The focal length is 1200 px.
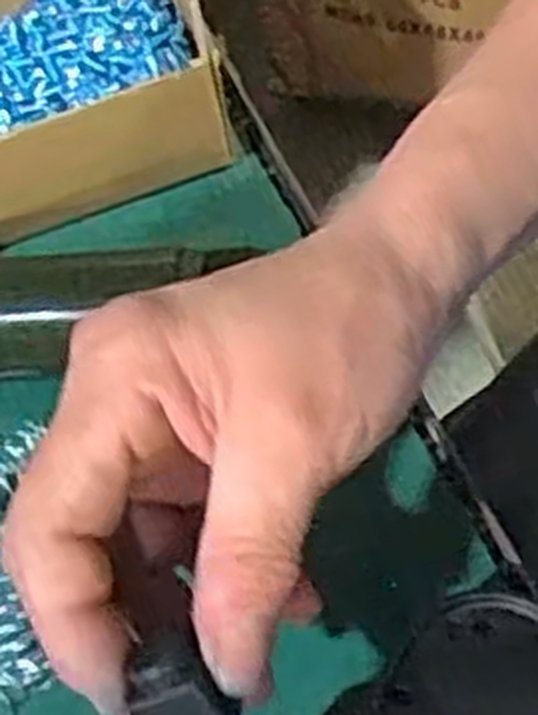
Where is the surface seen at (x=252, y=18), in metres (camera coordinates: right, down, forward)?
(-0.017, -0.337, 1.184)

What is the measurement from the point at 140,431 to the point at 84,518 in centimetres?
2.2

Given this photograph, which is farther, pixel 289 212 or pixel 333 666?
pixel 289 212

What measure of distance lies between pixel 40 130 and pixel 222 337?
173 mm

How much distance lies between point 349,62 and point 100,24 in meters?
0.78

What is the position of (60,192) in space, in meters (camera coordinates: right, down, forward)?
(-0.074, -0.059, 0.427)

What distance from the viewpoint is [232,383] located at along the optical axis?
0.26 m

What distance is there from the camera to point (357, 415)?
0.26m

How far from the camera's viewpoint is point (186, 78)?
406 mm

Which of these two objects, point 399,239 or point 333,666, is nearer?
point 399,239

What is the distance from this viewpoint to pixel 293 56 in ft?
3.93

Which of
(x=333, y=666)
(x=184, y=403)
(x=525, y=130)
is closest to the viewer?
(x=184, y=403)

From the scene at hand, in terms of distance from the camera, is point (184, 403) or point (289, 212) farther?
point (289, 212)

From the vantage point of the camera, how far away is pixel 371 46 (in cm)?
119.3

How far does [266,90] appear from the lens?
4.017 feet

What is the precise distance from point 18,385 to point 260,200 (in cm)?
11.4

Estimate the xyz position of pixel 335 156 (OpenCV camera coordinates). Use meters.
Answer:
(0.069, -0.209, 1.234)

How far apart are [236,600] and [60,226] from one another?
0.720 ft

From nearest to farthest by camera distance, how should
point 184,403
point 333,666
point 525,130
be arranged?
point 184,403, point 525,130, point 333,666

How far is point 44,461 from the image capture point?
26.0 cm

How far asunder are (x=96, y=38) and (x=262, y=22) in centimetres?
76.7

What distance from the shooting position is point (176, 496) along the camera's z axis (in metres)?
0.30

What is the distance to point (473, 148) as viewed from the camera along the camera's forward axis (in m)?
0.30
